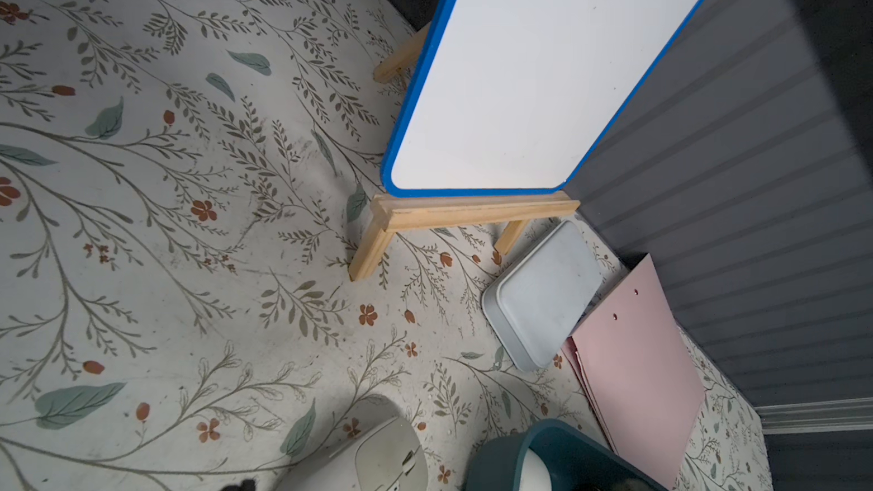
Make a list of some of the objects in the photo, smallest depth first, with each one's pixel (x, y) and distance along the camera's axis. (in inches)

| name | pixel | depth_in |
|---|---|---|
| white plastic box | [534, 306] | 14.6 |
| pink folder | [634, 367] | 19.1 |

